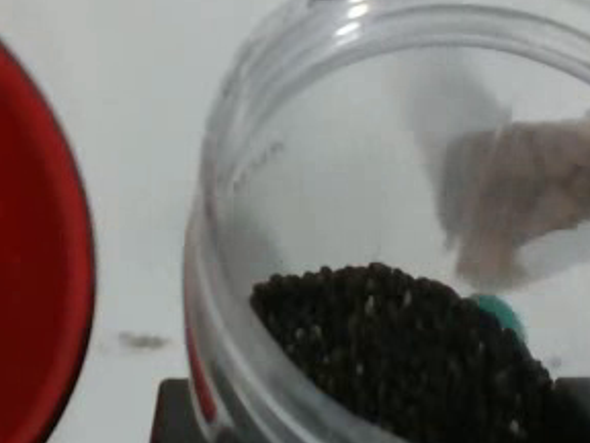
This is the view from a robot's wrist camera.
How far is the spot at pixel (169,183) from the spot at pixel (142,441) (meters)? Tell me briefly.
Close to 0.091 m.
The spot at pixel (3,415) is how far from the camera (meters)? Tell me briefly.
Roughly 0.316 m from the viewpoint.
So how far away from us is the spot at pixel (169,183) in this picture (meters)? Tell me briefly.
About 0.431 m.
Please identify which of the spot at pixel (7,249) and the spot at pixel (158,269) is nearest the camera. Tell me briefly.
Looks like the spot at pixel (7,249).
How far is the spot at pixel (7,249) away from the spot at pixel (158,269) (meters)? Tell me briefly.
Looks like 0.087 m.
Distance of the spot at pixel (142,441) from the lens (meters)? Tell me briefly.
Approximately 0.401 m.
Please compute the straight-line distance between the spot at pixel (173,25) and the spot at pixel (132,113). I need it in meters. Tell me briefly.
Best guess: 0.040 m.
